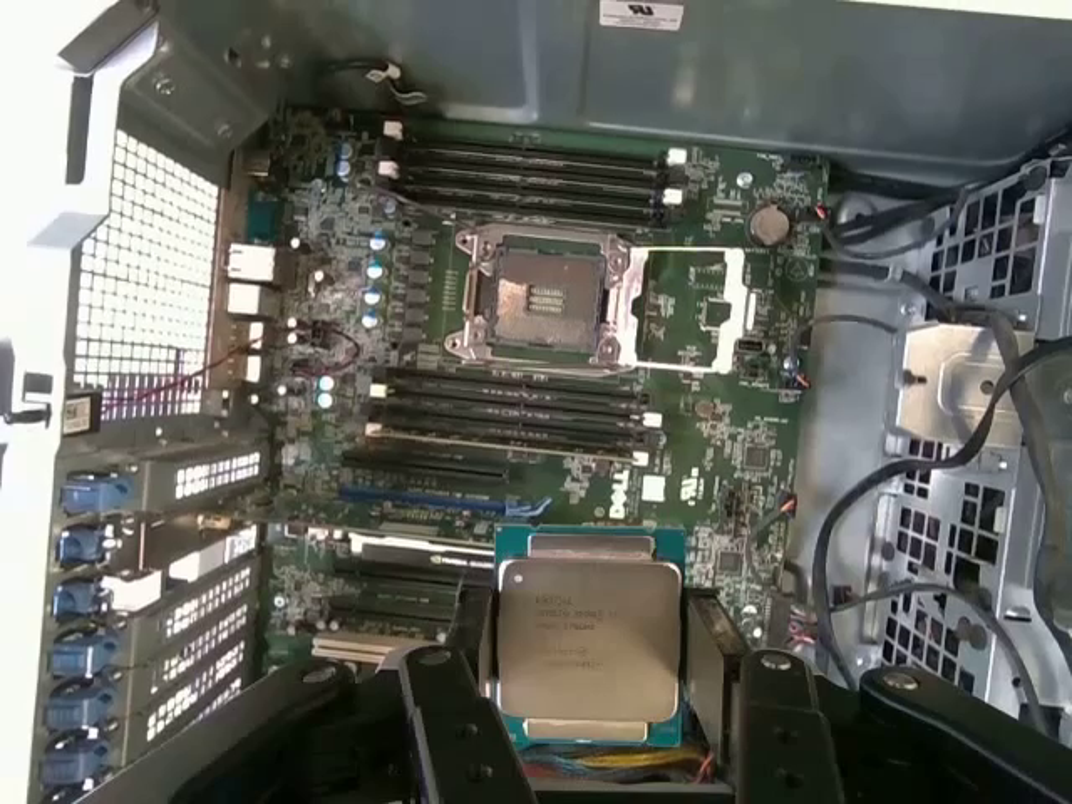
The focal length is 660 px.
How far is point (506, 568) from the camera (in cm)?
15.6
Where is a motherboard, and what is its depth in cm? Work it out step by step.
Pixel: (533, 325)
Endpoints: (264, 383), (796, 429)
Size in the image = √((796 - 264)² + (429 - 383)²) = 534 px
True size ≈ 28.9 cm
Depth = focal length × true size / size in the image = 660 × 28.9 / 534 = 35.7 cm
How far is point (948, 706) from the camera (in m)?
0.10
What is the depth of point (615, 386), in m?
0.36
